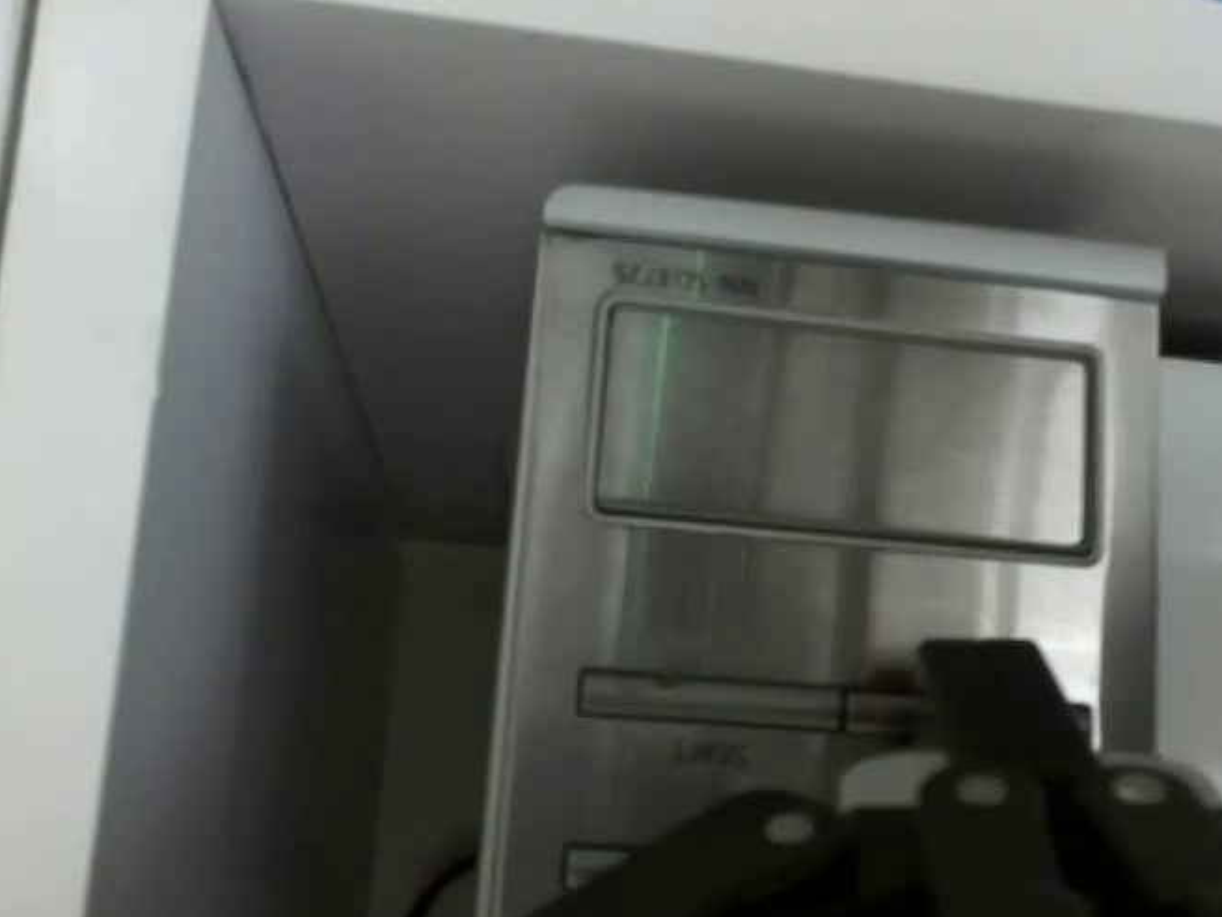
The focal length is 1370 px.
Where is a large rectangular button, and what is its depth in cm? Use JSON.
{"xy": [615, 694], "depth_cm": 17.3}
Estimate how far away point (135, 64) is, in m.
0.163
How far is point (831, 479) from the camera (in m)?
0.180
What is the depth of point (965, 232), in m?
0.185
